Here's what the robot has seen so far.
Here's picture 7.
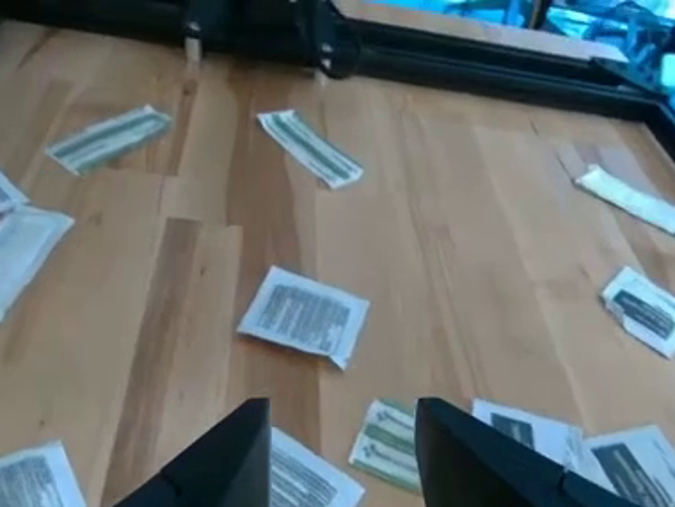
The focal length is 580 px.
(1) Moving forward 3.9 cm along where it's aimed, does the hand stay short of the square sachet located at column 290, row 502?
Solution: yes
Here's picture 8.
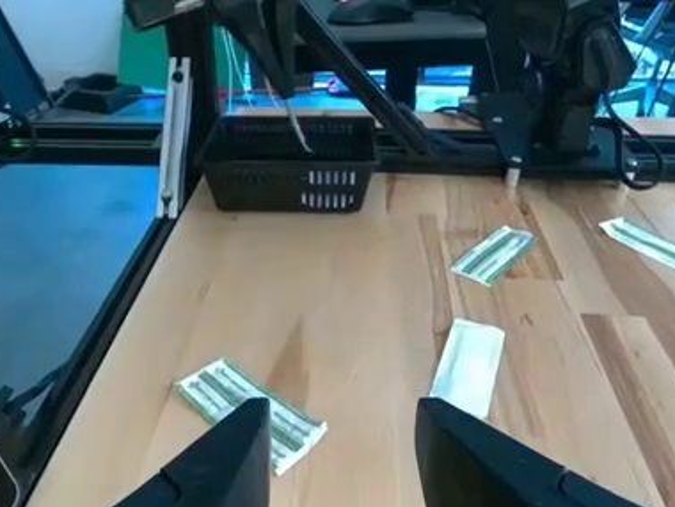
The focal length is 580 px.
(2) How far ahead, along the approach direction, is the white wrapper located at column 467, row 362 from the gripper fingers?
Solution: 23.7 cm
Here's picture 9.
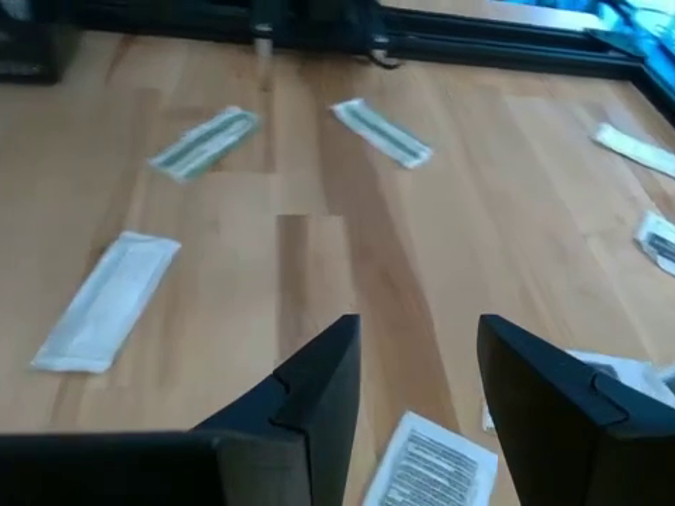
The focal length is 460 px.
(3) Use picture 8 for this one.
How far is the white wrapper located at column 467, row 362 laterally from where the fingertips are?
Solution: right: 9.8 cm
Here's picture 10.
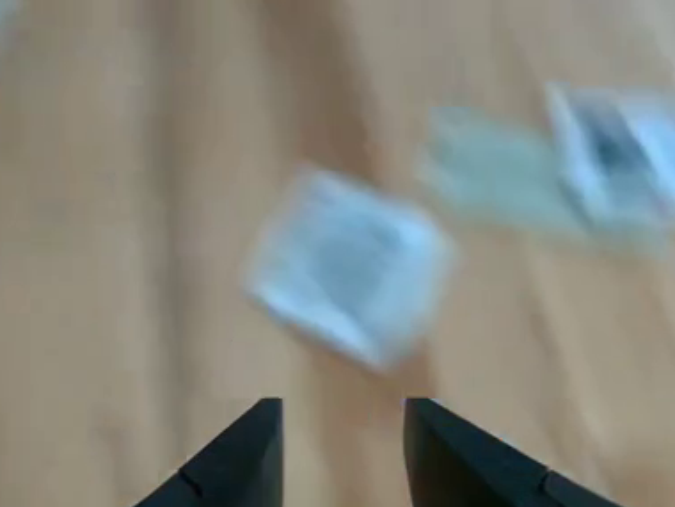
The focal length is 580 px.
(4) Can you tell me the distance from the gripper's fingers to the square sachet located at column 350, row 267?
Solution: 9.9 cm
